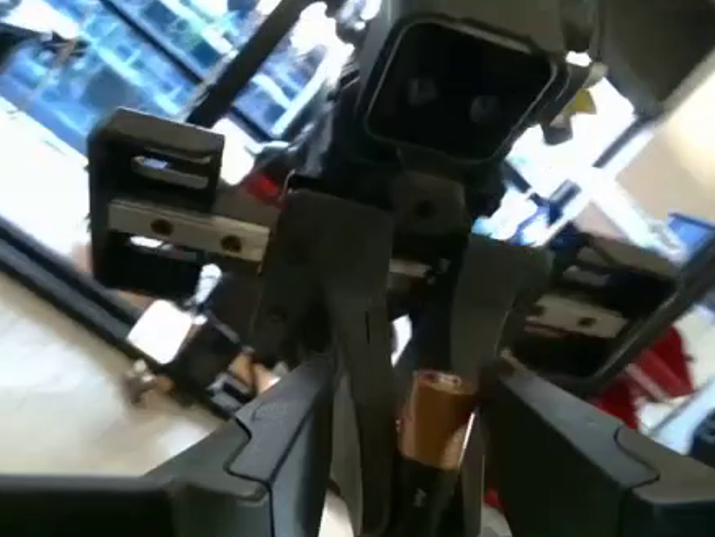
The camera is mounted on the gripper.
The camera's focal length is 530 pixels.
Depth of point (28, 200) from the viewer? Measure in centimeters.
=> Approximately 63.5 cm
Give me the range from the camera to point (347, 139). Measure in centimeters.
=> Approximately 15.8 cm
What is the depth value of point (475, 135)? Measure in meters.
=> Approximately 0.158 m
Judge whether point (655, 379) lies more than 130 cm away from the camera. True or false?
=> True
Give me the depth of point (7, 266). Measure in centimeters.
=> Approximately 51.4 cm
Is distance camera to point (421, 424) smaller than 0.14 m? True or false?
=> True
